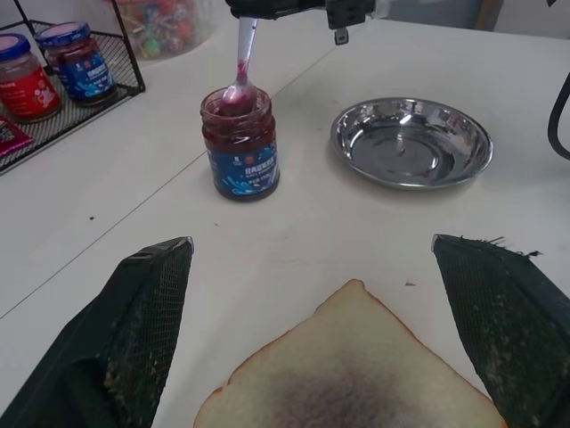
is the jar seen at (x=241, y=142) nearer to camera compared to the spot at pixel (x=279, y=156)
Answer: Yes
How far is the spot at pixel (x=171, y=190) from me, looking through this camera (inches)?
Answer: 12in
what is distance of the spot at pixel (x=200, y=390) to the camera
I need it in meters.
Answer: 0.19m
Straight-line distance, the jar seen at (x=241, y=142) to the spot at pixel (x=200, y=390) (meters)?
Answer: 0.16m
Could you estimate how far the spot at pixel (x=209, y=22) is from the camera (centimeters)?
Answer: 58cm
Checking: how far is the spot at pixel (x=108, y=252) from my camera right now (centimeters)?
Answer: 26cm
